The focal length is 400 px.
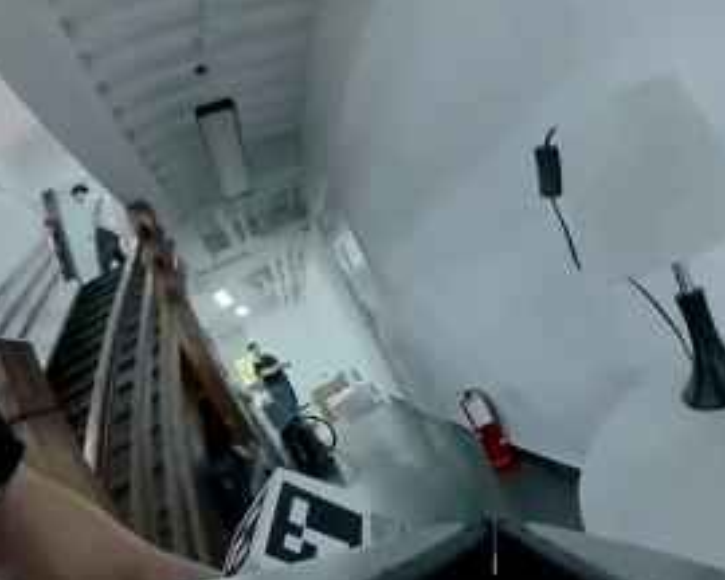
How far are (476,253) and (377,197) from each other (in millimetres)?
886

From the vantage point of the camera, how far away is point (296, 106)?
9.581 feet

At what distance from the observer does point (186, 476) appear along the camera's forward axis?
1704mm

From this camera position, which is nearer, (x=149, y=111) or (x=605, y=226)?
(x=605, y=226)

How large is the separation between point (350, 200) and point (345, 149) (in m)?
0.385

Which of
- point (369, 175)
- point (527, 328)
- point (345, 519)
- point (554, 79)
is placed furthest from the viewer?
point (369, 175)

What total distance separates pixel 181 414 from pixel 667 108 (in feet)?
7.756

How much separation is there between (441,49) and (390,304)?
1.889 meters

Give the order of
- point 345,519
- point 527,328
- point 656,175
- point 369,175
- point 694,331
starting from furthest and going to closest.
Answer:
point 369,175
point 527,328
point 694,331
point 656,175
point 345,519

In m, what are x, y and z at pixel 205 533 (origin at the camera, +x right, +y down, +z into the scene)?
(-0.671, 0.926, 1.499)

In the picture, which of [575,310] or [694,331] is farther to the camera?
[575,310]

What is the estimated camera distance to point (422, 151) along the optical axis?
5.089ft

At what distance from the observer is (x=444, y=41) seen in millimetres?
1138

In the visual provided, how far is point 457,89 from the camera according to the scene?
3.848ft

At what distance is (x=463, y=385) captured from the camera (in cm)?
218.9

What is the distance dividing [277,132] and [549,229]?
104.68 inches

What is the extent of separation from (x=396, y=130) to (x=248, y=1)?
100.8 centimetres

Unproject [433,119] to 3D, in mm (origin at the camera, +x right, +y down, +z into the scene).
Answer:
(226, -604, 1380)

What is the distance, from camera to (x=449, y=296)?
185.6 centimetres

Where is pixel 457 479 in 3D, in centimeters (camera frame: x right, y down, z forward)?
(47.9, 104.3, 204.7)

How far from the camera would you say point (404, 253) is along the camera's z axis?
2.190m

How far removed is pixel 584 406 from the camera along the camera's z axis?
1.178m

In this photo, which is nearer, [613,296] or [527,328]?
[613,296]
